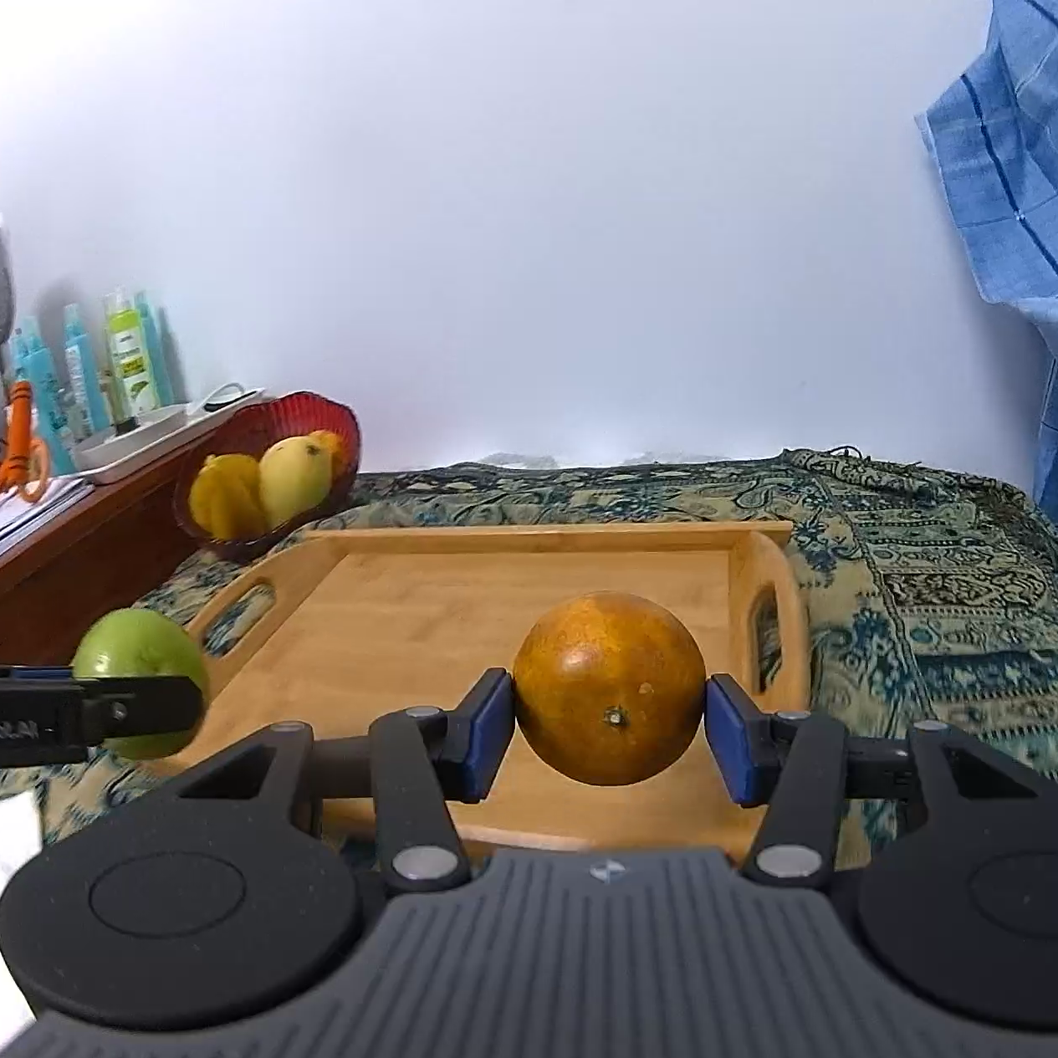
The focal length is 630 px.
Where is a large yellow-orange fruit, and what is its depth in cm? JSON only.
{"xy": [610, 673], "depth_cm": 12.9}
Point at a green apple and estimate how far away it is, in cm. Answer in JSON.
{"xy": [131, 640], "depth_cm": 16.9}
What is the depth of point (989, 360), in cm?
60.4
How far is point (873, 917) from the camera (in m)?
0.046
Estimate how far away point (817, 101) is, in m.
0.519
